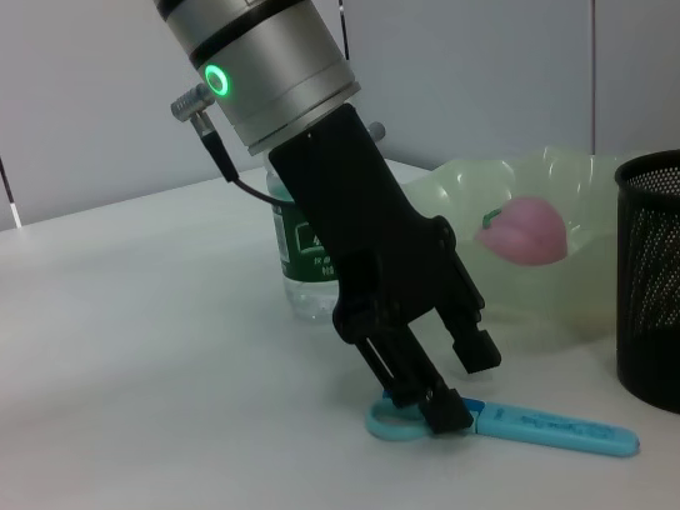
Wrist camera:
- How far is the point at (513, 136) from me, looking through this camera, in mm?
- 670 mm.
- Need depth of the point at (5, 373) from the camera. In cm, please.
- 47.4 cm.
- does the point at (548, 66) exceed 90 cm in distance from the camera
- No.
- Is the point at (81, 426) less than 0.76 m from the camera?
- Yes.
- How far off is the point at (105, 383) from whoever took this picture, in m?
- 0.445 m.
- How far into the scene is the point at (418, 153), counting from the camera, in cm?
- 82.4 cm.
